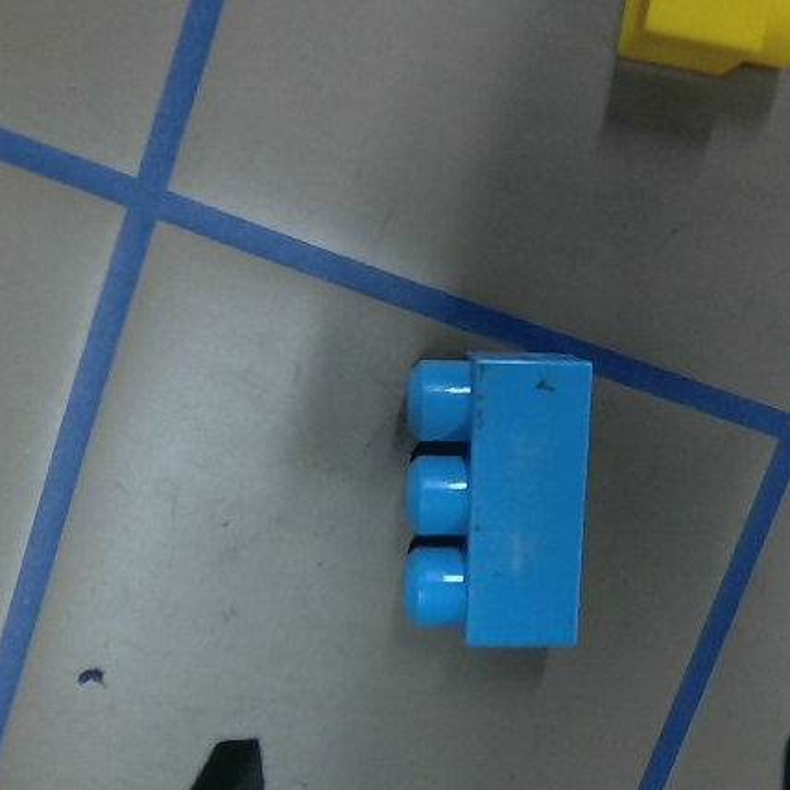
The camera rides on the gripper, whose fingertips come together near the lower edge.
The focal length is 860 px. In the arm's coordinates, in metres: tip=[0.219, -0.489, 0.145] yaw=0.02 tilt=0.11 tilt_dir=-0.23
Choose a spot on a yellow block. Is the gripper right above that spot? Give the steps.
Yellow block: at (713, 35)
Going straight down, the gripper lands at: (464, 572)
Gap right in the picture ~ 0.077 m
Gap up in the picture ~ 0.163 m
Picture right, in the arm's axes = (cos(yaw), sin(yaw)) = (cos(0.02), sin(0.02)) = (1.000, 0.020)
Picture up, in the arm's axes = (-sin(yaw), cos(yaw)) = (-0.020, 1.000)
Move = gap right * picture right + gap up * picture up = 0.077 * (1.000, 0.020) + 0.163 * (-0.020, 1.000) = (0.074, 0.165) m
Target = tip + move = (0.219, -0.489) + (0.074, 0.165) = (0.293, -0.324) m
Distance to move = sqrt(0.074**2 + 0.165**2) = 0.181 m
Lined up (within 0.02 m)? 0.181 >= 0.02, so no
